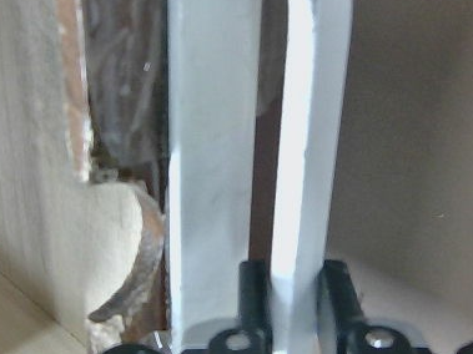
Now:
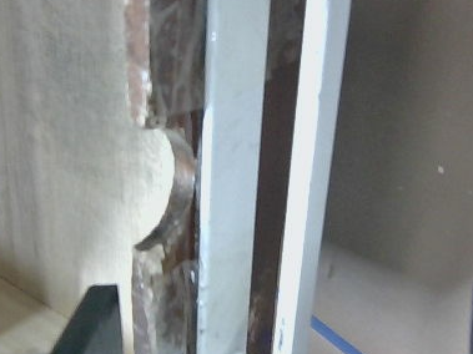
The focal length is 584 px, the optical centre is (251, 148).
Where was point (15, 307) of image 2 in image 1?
[25, 320]
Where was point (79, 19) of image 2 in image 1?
hidden
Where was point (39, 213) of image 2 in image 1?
[48, 227]
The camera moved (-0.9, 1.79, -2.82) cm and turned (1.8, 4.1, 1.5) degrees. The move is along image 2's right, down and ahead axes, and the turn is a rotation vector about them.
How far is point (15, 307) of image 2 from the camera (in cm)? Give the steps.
Same point in image 1: (25, 320)
Lens distortion: small
Without the rotation = (25, 320) rotated by (-1.8, -4.1, -1.5) degrees = (-22, 353)
Disparity in y = 353 - 307 = 46 px
Pixels from centre = 353 - 148 = 205 px
Depth = (focal length * move down - pixels from centre * move ahead) / disparity = (584 * 1.79 - 205 * (-2.82)) / 46 = (1045.36 - (-578.1)) / 46 = 1623.46 / 46 = 35.3 cm
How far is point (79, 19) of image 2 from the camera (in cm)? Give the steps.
Same point in image 1: hidden, so can't triangulate
Depth by eye ≈ 26.1 cm
